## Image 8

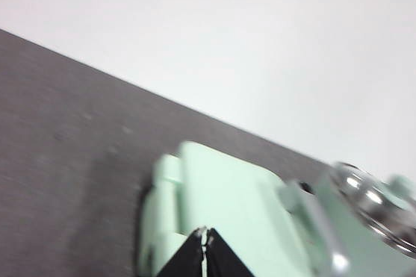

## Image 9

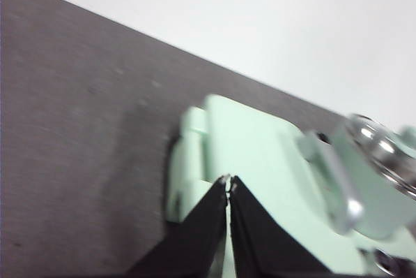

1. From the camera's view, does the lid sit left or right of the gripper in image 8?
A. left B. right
B
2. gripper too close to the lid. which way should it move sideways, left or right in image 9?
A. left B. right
A
